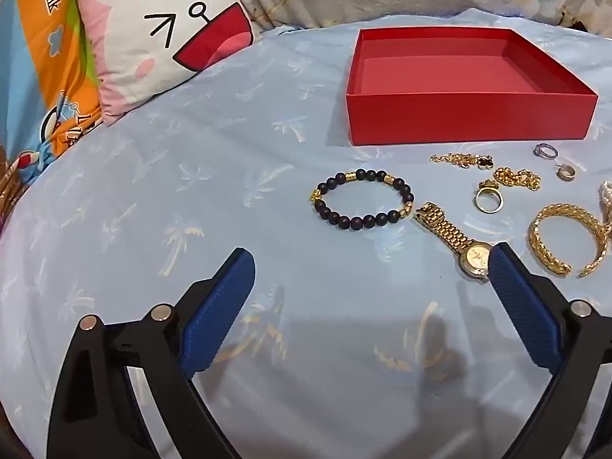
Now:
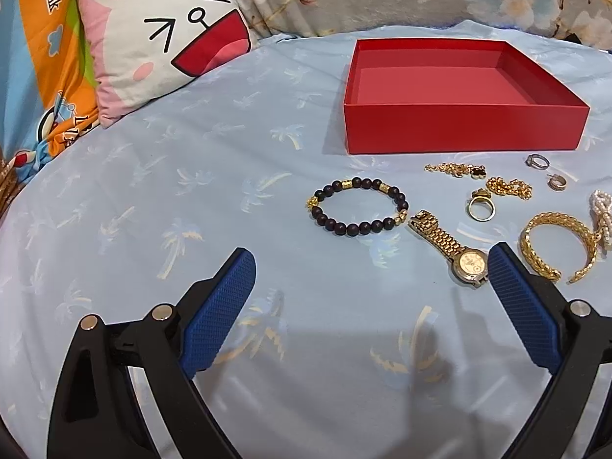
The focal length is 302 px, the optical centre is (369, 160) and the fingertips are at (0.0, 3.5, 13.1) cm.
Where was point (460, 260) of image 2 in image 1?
[467, 254]
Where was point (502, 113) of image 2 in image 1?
[509, 102]
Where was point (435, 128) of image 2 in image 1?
[441, 117]
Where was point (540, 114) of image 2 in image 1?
[548, 102]
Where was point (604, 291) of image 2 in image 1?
out of view
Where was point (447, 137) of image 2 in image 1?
[453, 127]
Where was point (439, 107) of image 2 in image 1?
[445, 95]
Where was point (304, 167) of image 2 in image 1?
[307, 160]
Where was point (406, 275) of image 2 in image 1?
[412, 269]
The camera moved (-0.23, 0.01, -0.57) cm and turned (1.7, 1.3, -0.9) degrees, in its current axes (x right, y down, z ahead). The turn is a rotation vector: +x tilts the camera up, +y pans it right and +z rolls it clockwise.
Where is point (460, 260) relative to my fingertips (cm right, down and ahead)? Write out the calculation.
In image 1: (467, 254)
Lens distortion: small
Without the rotation = (467, 254) rotated by (-1.7, -1.3, 0.9) degrees = (459, 265)
Disparity in y = 265 - 260 = 5 px, too small to triangulate
Depth by eye: about 16.6 cm
Right of the camera: about 5.4 cm
Down from the camera: about 5.9 cm
Offset = (right, down, depth) - fingertips = (5.4, 5.9, 16.6) - (0.0, 3.5, 13.1) = (5.4, 2.4, 3.5) cm
Is that point where the fingertips would close? no
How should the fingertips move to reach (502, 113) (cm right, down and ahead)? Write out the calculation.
In image 1: (509, 102)
Lens distortion: too large to triangulate
Depth by eye: about 24.3 cm
Right of the camera: about 11.7 cm
Down from the camera: about -4.1 cm
Offset = (right, down, depth) - fingertips = (11.7, -4.1, 24.3) - (0.0, 3.5, 13.1) = (11.7, -7.6, 11.2) cm
Is that point where the fingertips would close? no
